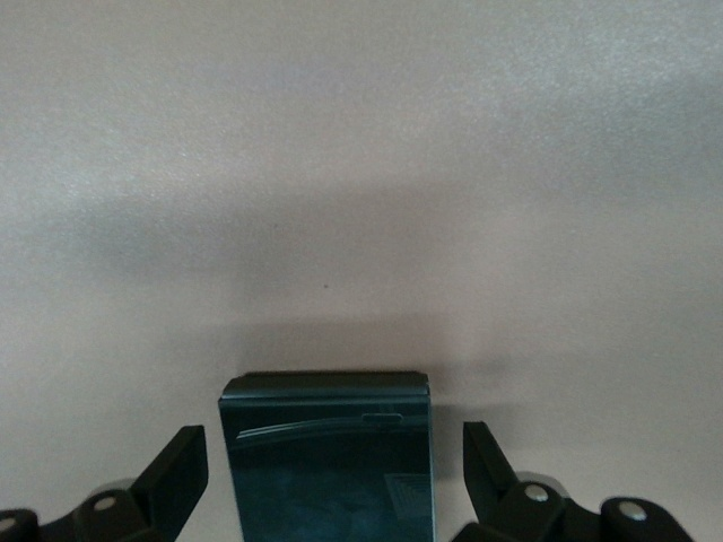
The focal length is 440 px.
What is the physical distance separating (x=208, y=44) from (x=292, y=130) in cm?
3.5

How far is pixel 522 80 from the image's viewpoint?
12.5 cm

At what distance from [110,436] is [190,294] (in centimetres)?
7.1

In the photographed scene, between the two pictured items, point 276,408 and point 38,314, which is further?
point 38,314

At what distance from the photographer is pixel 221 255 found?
147 mm

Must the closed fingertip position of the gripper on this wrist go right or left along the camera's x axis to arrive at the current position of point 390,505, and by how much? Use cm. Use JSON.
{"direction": "right", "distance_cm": 1.9}

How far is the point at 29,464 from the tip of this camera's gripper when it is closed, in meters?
0.126

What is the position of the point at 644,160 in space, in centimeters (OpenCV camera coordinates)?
(8.3, -3.3, 12.8)

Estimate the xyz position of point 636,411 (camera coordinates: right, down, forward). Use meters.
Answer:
(0.093, 0.047, 0.147)

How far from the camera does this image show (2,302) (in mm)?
158

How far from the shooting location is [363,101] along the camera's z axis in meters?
0.130

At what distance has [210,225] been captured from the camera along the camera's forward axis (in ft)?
0.473

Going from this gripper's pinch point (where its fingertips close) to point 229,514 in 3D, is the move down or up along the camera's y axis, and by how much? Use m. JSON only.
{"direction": "down", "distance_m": 0.037}

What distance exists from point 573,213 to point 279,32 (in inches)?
4.08

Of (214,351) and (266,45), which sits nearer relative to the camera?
(266,45)

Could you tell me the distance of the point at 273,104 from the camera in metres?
0.133

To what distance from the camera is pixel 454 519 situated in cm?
16.5

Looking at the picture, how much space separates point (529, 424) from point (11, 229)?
0.632 ft

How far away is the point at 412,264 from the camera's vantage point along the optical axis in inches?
5.58

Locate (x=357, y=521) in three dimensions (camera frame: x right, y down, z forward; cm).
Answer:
(-0.2, 8.3, 14.6)

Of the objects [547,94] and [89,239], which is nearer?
[547,94]

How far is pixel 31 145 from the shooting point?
142 millimetres

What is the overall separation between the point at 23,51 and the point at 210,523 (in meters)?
0.180

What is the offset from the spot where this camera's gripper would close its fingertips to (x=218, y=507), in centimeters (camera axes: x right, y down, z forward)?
(-4.7, 3.4, 0.9)

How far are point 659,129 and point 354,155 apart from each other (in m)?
0.089
